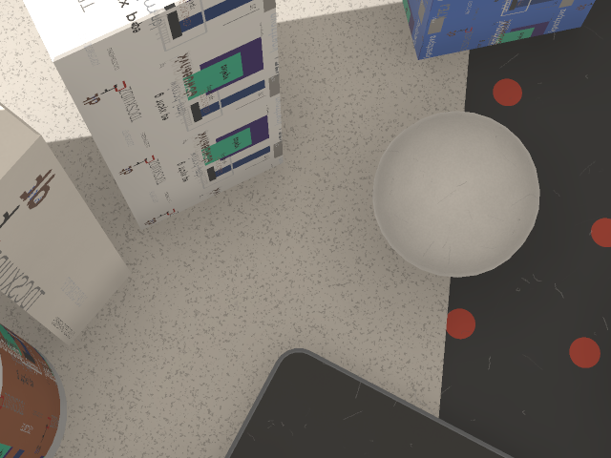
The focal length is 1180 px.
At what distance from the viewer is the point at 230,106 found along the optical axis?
419 millimetres

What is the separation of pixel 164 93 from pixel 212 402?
0.512 ft

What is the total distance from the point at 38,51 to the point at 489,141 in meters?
0.209

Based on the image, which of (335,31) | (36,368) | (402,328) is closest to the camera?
(36,368)

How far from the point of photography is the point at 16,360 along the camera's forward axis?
405 millimetres

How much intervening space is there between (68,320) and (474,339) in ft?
0.548

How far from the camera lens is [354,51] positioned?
0.525 metres

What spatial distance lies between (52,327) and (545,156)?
22.2 centimetres

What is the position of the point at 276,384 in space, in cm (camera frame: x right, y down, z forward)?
(-1.2, 6.3, 48.0)

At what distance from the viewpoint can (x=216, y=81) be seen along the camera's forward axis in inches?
15.42

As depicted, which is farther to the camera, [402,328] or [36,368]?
[402,328]

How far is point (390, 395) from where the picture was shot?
0.479 metres

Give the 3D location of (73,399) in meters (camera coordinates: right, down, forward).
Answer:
(-0.095, 0.070, 0.486)

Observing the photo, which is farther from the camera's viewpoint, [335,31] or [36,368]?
[335,31]

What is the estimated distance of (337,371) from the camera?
1.578 ft

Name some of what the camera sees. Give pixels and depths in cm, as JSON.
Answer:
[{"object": "box", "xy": [2, 197], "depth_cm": 33.1}, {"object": "ball", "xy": [455, 194], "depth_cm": 44.1}]

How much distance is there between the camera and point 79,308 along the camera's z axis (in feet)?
1.535

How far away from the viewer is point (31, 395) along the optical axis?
42.1 cm
